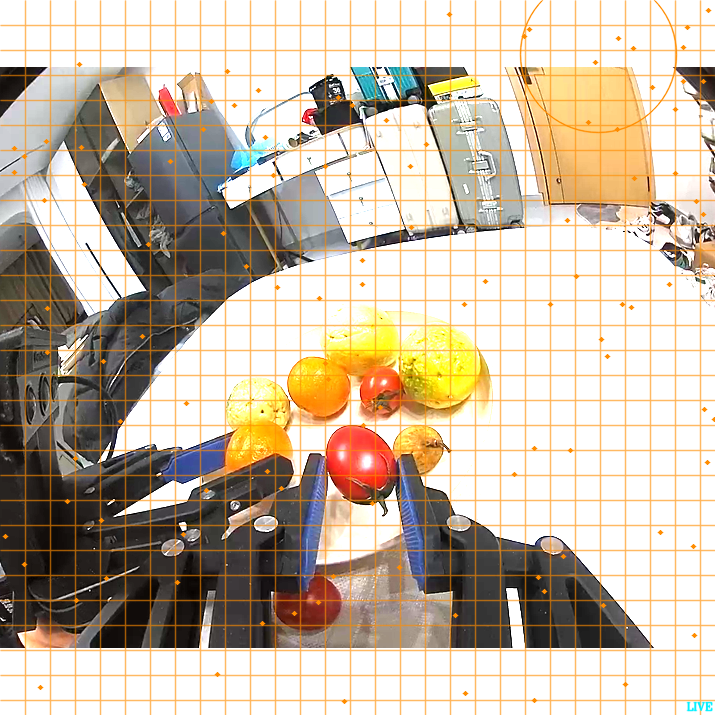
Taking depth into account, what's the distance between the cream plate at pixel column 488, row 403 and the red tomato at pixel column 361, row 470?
Just about 8.4 centimeters.

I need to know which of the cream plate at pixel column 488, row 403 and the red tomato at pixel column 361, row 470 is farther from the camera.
The cream plate is the more distant one.

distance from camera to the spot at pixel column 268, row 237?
It's roughly 204.6 centimeters from the lens.

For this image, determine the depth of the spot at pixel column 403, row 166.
The depth is 133.6 centimeters.

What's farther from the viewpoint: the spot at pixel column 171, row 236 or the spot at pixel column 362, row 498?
The spot at pixel column 171, row 236, by depth.

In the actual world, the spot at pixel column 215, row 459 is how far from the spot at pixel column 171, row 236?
~241.6 centimeters

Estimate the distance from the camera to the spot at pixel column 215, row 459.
Somewhere near 16.8 centimeters.

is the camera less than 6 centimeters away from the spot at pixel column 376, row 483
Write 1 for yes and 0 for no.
0

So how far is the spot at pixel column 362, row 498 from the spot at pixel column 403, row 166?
Estimated: 160.6 centimeters.

